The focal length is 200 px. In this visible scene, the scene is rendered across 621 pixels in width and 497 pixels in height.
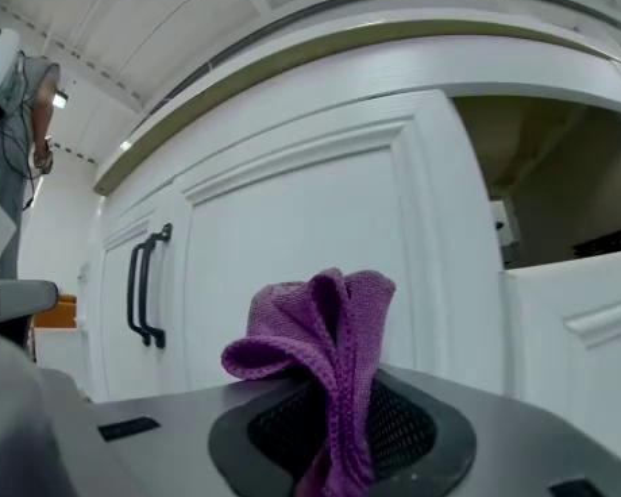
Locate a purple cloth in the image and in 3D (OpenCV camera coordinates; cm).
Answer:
[321, 376], at (0.3, 5.2, 7.4)

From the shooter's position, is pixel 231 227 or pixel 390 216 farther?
pixel 231 227

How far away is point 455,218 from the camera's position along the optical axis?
0.308ft

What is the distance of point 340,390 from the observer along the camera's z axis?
2.85 inches

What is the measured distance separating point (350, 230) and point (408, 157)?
2.39 inches

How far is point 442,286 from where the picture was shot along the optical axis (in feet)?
0.30

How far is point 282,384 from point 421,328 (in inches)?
2.91

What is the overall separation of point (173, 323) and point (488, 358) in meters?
0.24

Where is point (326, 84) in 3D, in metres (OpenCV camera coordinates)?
(0.008, -0.150, 0.160)

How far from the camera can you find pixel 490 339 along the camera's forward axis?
72mm

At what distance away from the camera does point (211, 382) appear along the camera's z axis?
14.4cm

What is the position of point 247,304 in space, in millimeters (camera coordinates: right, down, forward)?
(-46, 39, 143)

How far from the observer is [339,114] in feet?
0.47

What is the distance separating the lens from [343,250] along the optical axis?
0.12 meters

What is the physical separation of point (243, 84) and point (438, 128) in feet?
0.74

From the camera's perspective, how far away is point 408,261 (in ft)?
0.34

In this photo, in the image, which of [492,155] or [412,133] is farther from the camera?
[492,155]

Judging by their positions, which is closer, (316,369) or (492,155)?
(316,369)
